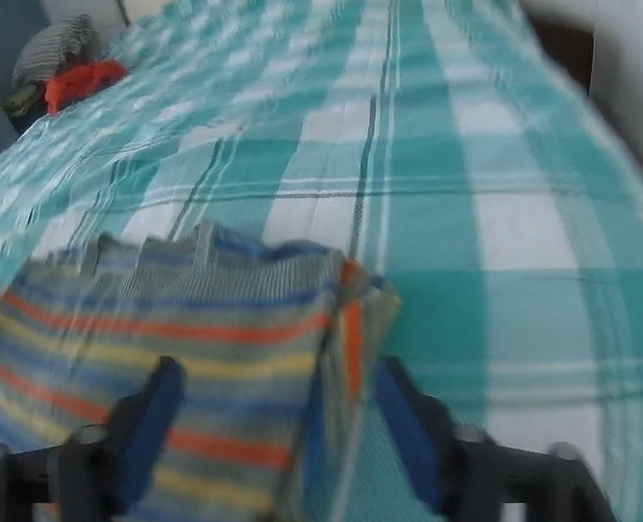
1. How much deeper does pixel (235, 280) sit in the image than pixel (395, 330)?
0.042 m
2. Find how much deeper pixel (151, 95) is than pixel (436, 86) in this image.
0.308 m
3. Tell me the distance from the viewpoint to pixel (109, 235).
0.328 m
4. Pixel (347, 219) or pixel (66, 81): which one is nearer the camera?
pixel (347, 219)
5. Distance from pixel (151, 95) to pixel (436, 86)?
0.657 m
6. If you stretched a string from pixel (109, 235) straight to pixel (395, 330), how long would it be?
0.301 m
